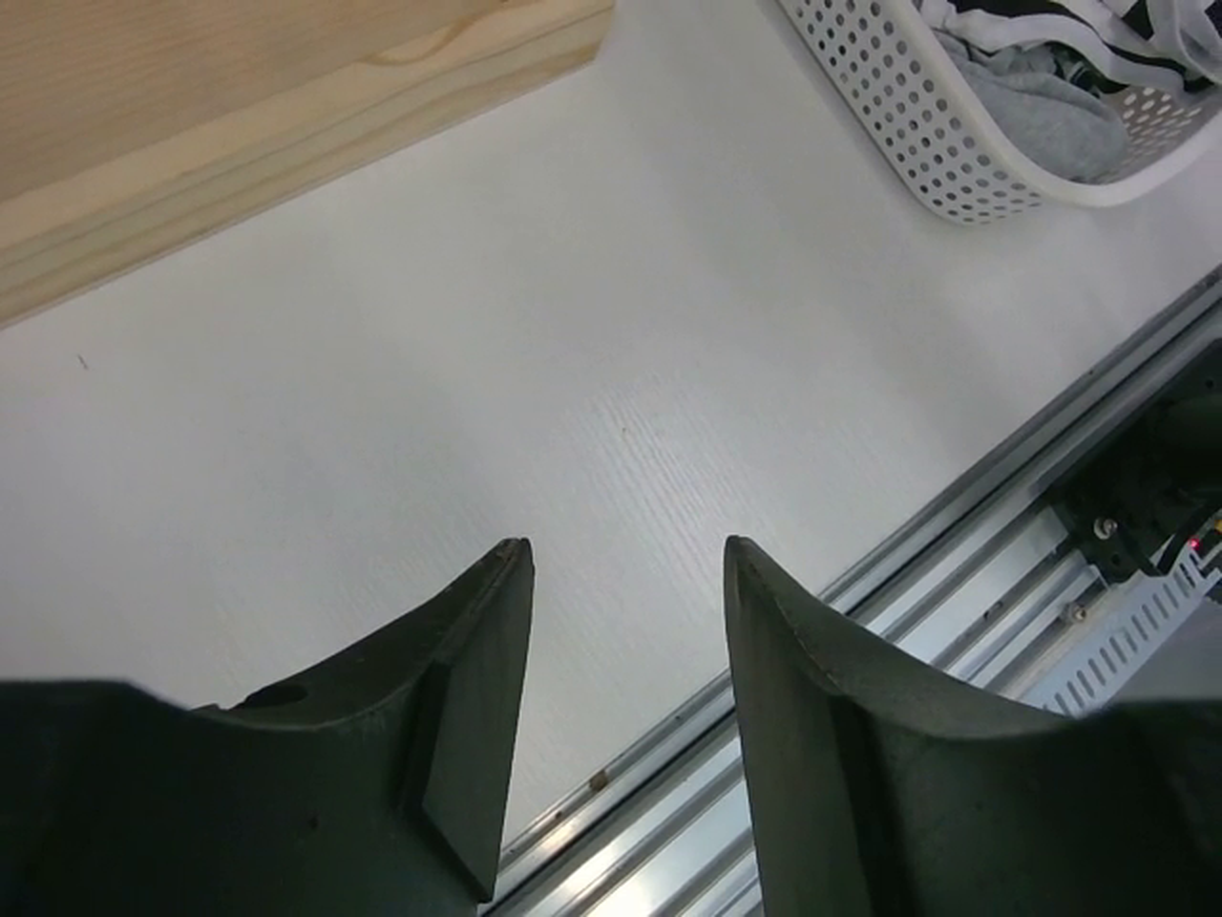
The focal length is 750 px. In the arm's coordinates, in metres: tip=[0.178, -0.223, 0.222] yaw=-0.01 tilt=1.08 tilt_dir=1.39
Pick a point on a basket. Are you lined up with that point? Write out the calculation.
Basket: pixel (902, 85)
Spot straight below the gripper: (500, 583)
Offset right in the image ≈ 0.194 m
Offset up in the image ≈ 0.256 m
Image right, in the arm's axes = (cos(yaw), sin(yaw)) = (cos(-0.01), sin(-0.01)) = (1.000, -0.010)
Image up, in the arm's axes = (-sin(yaw), cos(yaw)) = (0.010, 1.000)
Move = offset right × image right + offset up × image up = 0.194 × (1.000, -0.010) + 0.256 × (0.010, 1.000) = (0.197, 0.254) m
Goal = tip + move = (0.178, -0.223) + (0.197, 0.254) = (0.375, 0.031) m
Length of the move = √(0.197² + 0.254²) = 0.321 m
Lined up (within 0.02 m)? 0.321 ≥ 0.02, so no
